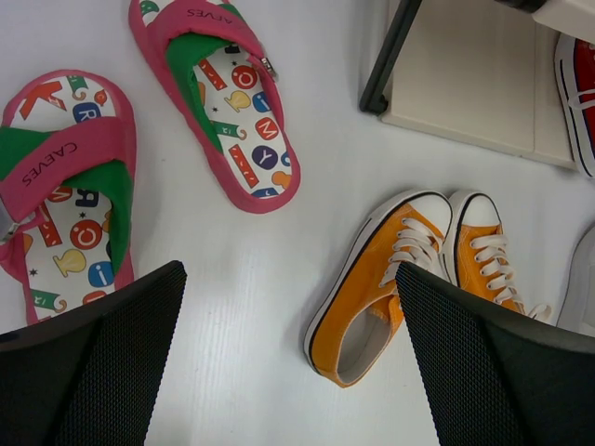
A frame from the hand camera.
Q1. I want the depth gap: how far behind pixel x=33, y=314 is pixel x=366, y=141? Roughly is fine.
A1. Close to 6 inches.

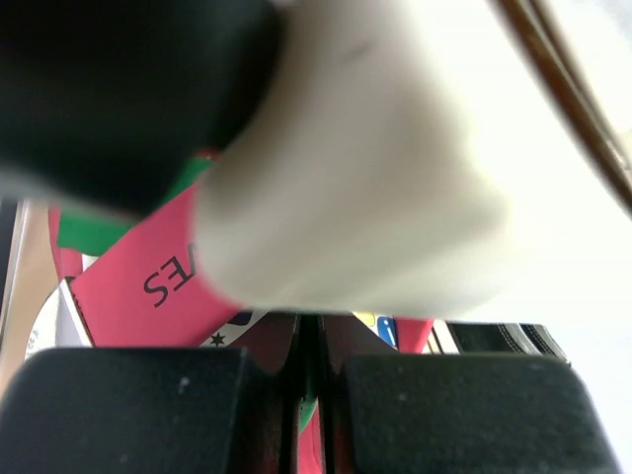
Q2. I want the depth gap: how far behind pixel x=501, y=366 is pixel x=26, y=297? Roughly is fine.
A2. Close to 5 inches.

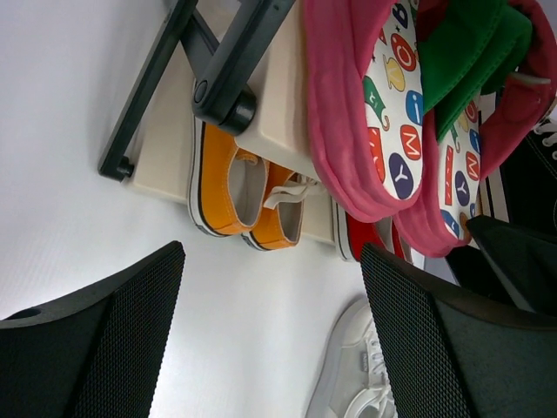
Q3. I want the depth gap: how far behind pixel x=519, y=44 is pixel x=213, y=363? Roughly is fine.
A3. Close to 8 inches.

